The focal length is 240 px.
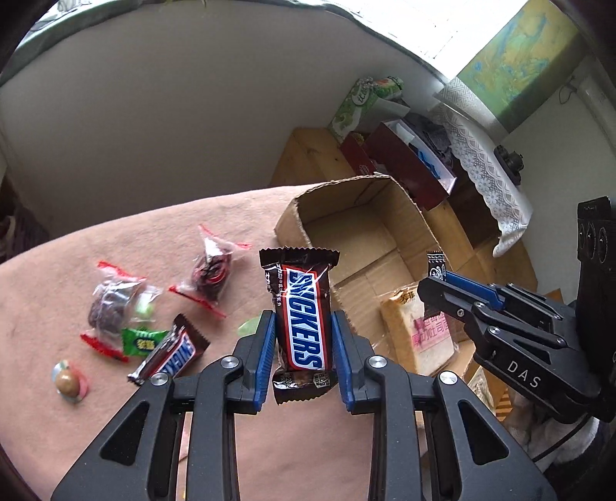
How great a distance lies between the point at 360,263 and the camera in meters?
0.279

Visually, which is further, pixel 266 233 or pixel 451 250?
pixel 451 250

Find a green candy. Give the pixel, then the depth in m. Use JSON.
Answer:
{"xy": [142, 340], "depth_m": 0.157}

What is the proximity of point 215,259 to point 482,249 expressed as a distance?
1.281 m

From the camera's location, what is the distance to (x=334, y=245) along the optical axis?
10.91 inches

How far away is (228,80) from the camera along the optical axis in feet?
1.528

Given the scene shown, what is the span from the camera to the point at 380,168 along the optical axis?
704 millimetres

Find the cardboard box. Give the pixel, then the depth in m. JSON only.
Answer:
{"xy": [346, 200], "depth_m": 0.287}

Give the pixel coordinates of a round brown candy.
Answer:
(67, 381)

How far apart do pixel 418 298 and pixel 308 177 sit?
2.025ft

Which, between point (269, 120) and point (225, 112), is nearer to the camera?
point (225, 112)

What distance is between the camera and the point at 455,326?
0.829 feet

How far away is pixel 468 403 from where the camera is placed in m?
0.051

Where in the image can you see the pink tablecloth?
(57, 269)

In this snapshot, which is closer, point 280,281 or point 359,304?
point 280,281

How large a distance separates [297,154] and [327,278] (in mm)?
751

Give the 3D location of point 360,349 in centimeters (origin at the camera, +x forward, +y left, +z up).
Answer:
(8.7, -2.3, -3.7)

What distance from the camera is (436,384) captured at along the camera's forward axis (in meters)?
0.064

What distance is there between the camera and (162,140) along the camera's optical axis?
1.766ft

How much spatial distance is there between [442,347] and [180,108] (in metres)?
0.740

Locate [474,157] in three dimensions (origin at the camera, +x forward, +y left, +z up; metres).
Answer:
(0.784, -0.769, 0.439)
